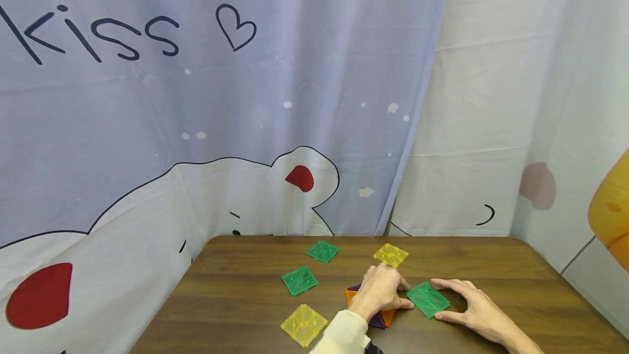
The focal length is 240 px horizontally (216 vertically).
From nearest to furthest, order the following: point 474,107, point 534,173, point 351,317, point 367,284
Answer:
1. point 351,317
2. point 367,284
3. point 474,107
4. point 534,173

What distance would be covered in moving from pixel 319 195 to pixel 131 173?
0.47 metres

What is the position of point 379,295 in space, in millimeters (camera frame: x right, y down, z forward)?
(124, 264, 489)

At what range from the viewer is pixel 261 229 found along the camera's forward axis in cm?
82.8

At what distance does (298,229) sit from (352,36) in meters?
0.62

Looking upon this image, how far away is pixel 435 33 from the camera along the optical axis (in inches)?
19.96

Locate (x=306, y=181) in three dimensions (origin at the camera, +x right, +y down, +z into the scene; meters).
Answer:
(-0.033, 0.012, 0.702)

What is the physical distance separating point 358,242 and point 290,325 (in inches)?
13.22

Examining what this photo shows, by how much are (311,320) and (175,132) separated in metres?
0.61

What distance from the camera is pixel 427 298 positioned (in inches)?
22.73

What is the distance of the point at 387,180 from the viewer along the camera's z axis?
693mm

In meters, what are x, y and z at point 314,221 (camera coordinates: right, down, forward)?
(-0.010, 0.154, 0.783)

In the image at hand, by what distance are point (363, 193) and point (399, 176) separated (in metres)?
0.12

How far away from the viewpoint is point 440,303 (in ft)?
1.86

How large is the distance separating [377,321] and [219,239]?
1.889 ft

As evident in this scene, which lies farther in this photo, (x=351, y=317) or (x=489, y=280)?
(x=489, y=280)

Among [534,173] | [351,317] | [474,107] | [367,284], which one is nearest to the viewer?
[351,317]

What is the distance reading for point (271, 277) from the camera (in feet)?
2.15

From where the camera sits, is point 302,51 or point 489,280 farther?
point 489,280

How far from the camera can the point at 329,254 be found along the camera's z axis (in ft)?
2.38

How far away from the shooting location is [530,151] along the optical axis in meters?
0.65

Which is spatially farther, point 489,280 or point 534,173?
point 534,173

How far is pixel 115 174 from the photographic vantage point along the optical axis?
0.53 m
